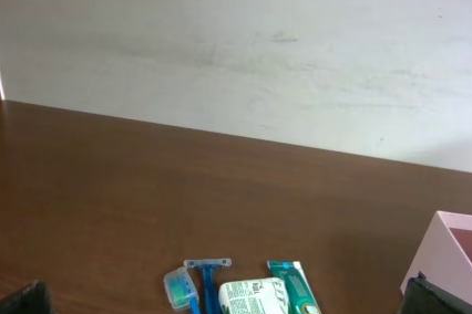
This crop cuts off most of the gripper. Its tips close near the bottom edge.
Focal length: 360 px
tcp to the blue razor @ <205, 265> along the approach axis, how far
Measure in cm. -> 20.0cm.
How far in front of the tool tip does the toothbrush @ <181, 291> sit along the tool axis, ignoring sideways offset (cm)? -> 16.4cm.
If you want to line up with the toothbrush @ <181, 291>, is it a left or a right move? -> Left.
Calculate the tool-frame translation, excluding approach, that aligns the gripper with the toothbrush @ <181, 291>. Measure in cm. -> 4.1cm to the left, 15.8cm down.
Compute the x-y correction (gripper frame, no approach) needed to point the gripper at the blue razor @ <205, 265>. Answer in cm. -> 2.2cm to the left, 16.1cm down.
